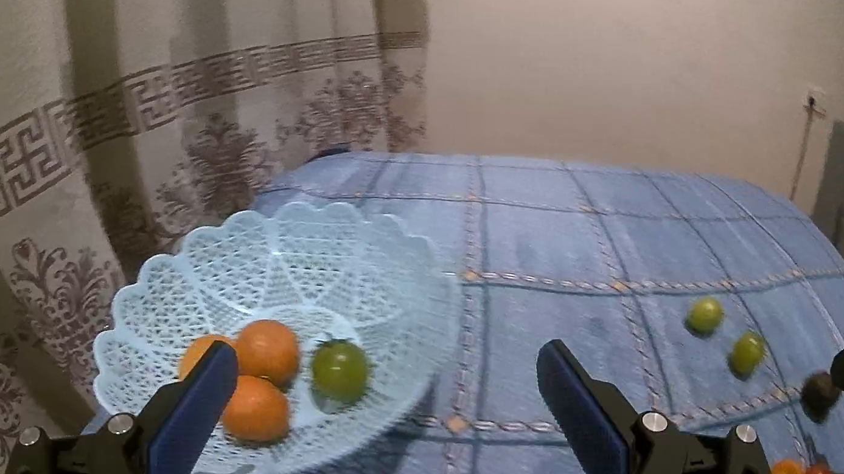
what's the camera-frame offset from the orange near x=258, y=411 to the green tomato near x=339, y=364 (left/right, up/down, forward/back)?
(1) left by 3.7 centimeters, up by 1.8 centimeters, forward by 2.5 centimeters
(2) right by 3.7 centimeters, up by 1.8 centimeters, forward by 2.5 centimeters
=> (2) right by 3.7 centimeters, up by 1.8 centimeters, forward by 2.5 centimeters
The orange near x=258, y=411 stays where it is. Does the pale blue lattice basket near x=328, y=271 need to move up or down in the image to get there?
(1) down
(2) up
=> (1) down
When the pale blue lattice basket near x=328, y=271 is moved over to the orange near x=258, y=411, does it end up farther from the camera or closer to it?
(1) farther
(2) closer
=> (2) closer
With the gripper camera view in mind, would the green tomato near x=339, y=364 be wider than 6 centimeters?
(1) Yes
(2) No
=> (2) No
